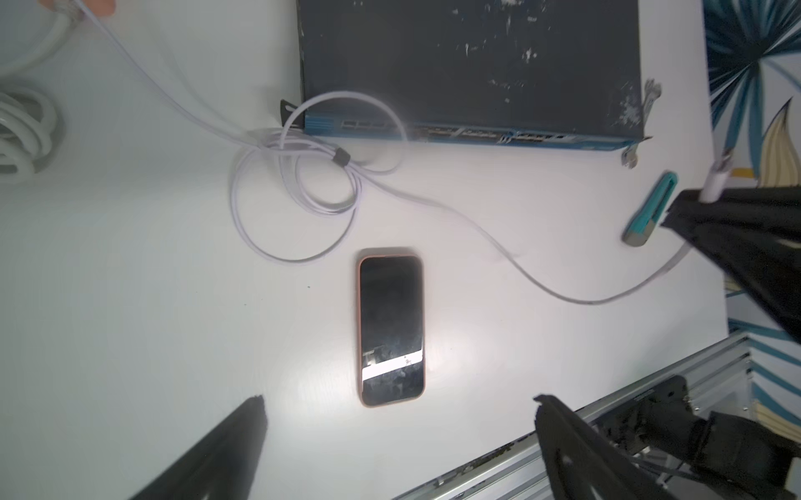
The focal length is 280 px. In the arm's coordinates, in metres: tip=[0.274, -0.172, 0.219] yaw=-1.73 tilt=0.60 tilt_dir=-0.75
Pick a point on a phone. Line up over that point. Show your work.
Phone: at (390, 275)
Where the gripper would land: (327, 305)
Offset right in the picture ≈ 0.064 m
Offset up in the picture ≈ 0.029 m
Picture right, in the arm's axes = (cos(yaw), sin(yaw)) = (cos(-1.73), sin(-1.73)) = (-0.159, -0.987)
Picture up, in the arm's axes = (-sin(yaw), cos(yaw)) = (0.987, -0.159)
Move = offset right · picture right + offset up · picture up = 0.064 · (-0.159, -0.987) + 0.029 · (0.987, -0.159) = (0.018, -0.068) m
New position = tip + move = (0.274, -0.172) + (0.018, -0.068) = (0.292, -0.240) m
Length of the move = √(0.018² + (-0.068)²) = 0.070 m
Lined up before moving (within 0.02 m)? 0.070 ≥ 0.02, so no
